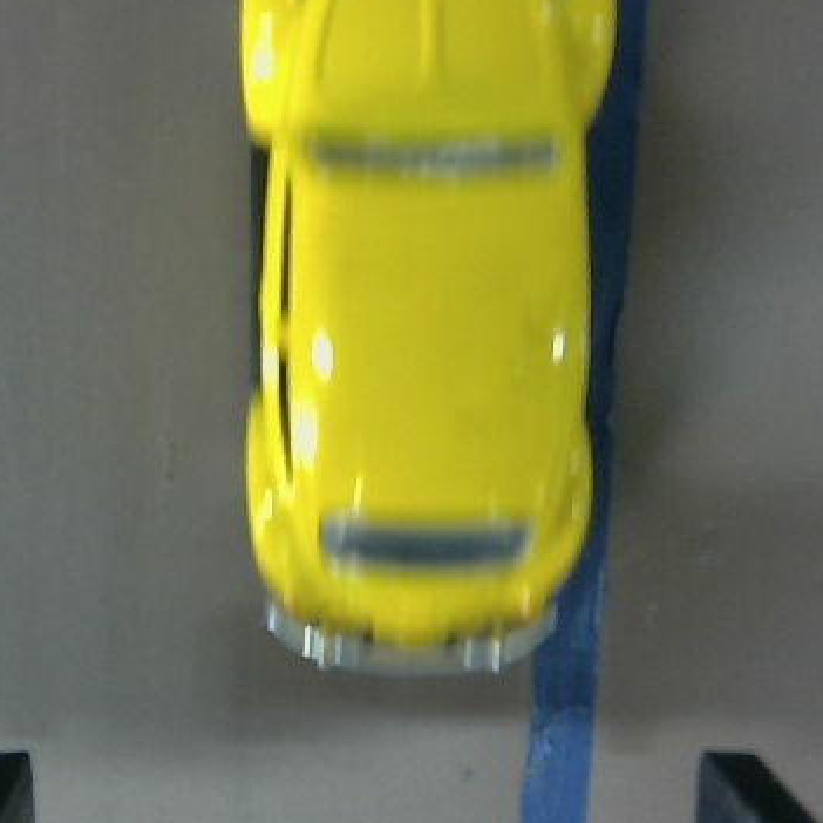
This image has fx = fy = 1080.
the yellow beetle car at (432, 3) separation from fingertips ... 4.3in
